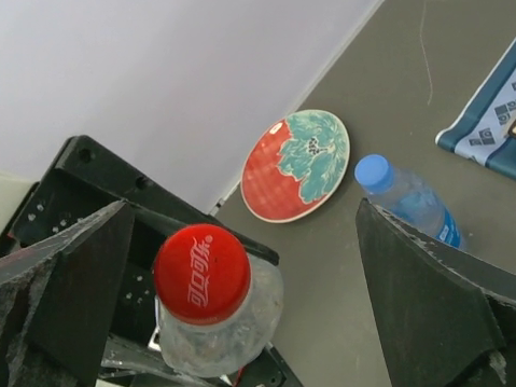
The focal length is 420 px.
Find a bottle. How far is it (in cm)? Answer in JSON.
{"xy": [220, 294], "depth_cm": 12.5}
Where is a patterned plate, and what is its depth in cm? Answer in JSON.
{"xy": [296, 164], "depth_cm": 74.1}
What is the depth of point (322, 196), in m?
0.66
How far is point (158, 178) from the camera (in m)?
0.81
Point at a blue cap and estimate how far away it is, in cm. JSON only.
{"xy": [374, 173], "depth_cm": 38.1}
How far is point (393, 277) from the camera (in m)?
0.11
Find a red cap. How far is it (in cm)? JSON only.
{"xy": [201, 270], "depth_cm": 12.7}
